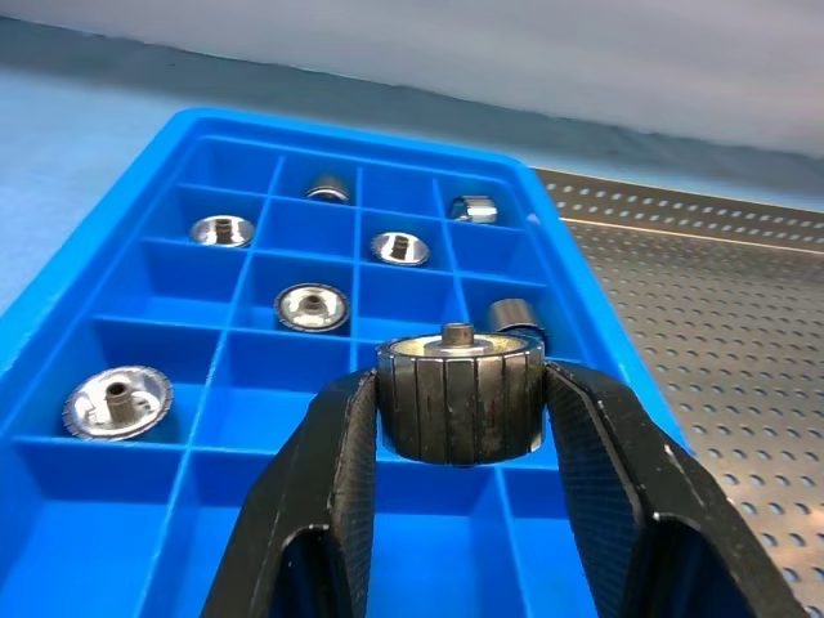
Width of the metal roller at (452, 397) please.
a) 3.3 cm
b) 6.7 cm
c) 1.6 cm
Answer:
a) 3.3 cm
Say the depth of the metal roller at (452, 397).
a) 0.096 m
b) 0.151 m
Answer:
a) 0.096 m
